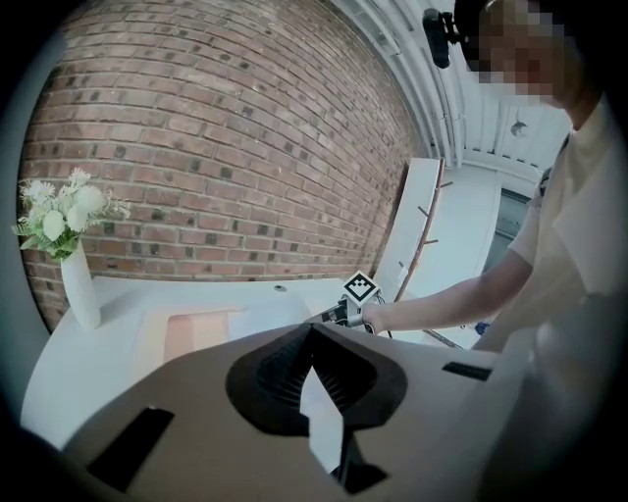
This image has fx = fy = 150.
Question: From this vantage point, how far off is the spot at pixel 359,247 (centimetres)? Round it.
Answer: It's 114cm away.

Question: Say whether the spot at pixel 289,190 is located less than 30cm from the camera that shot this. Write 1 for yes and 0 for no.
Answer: 0

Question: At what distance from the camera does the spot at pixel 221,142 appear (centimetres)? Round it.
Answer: 39cm or so.

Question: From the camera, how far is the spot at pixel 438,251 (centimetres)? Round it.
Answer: I'd say 123cm.

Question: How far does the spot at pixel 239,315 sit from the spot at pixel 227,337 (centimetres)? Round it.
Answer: 10cm

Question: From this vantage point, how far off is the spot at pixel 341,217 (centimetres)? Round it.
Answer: The spot at pixel 341,217 sits about 89cm away.

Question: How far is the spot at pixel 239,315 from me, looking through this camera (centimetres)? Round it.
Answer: About 41cm.

